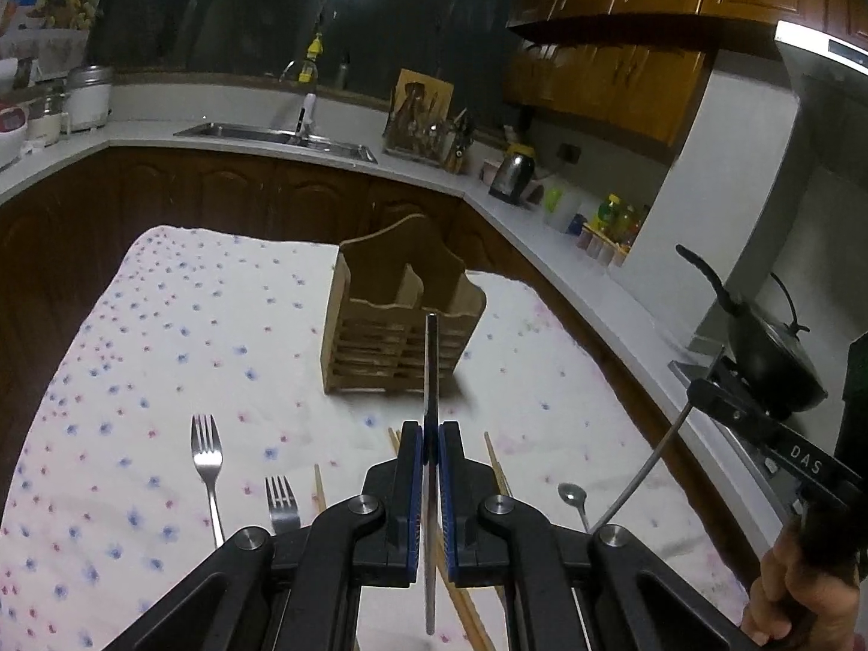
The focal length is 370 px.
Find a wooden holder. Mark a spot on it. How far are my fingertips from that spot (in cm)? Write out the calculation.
Where the fingertips would meet: at (429, 435), depth ~ 13.1 cm
Wooden holder: at (400, 319), depth ~ 35.1 cm
Ahead = object depth - fingertip depth = 35.1 - 13.1 = 22.0 cm
Right of the fingertips ~ -2.8 cm
Down from the fingertips ~ -5.4 cm
Straight-line distance = sqrt(ahead**2 + right**2 + down**2) = sqrt(22.0**2 + (-2.8)**2 + (-5.4)**2) = 22.8 cm
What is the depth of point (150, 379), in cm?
29.5
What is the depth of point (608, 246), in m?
1.11
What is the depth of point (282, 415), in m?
0.33
